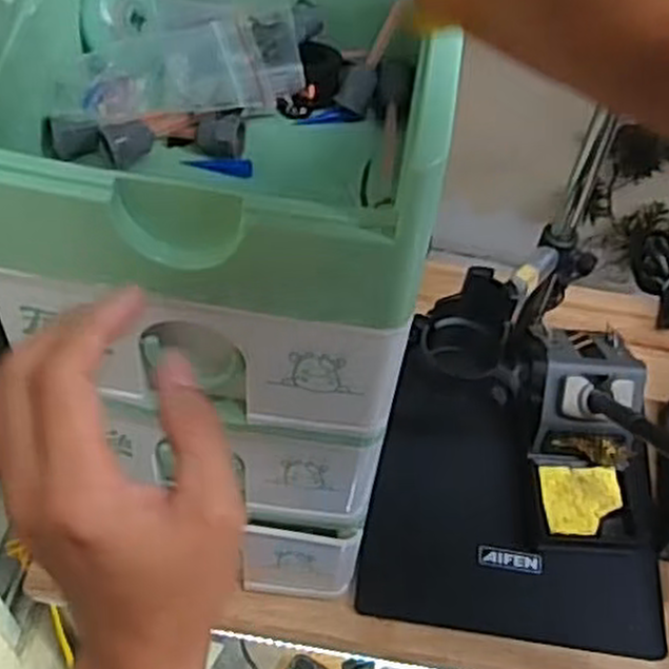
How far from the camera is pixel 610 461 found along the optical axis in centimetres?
56.1

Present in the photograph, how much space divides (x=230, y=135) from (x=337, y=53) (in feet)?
0.25

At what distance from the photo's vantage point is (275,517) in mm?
451

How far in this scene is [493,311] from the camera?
1.668 ft

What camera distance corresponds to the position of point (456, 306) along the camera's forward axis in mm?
524

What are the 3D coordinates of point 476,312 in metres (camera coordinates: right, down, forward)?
(0.087, -0.010, 0.517)

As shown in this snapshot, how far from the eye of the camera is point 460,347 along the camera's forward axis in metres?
0.54

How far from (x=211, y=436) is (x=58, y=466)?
0.177 ft

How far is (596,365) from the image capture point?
1.868ft

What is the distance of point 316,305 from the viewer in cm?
35.9

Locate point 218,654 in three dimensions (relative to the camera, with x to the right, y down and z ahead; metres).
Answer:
(-0.108, 0.301, 0.746)

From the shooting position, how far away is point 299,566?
1.571ft

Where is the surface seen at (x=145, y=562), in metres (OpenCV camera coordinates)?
(-0.064, 0.078, 0.276)

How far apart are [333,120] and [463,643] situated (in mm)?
318

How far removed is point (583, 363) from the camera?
1.869 feet

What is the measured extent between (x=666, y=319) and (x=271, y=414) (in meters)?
0.43
